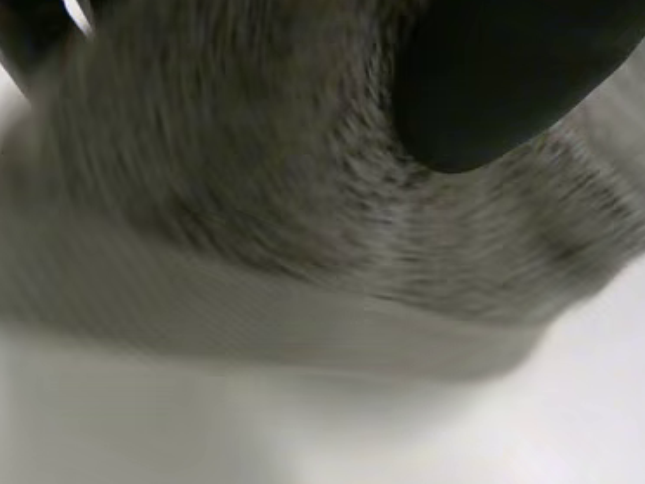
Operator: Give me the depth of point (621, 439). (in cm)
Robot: Close to 18.4 centimetres.
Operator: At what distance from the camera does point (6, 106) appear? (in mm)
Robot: Somewhere near 269 millimetres.
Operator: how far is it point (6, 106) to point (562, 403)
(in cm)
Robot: Roughly 23.2 centimetres.
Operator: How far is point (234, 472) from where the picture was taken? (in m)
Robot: About 0.185 metres.
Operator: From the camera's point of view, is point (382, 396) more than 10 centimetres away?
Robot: Yes
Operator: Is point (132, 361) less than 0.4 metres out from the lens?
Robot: Yes
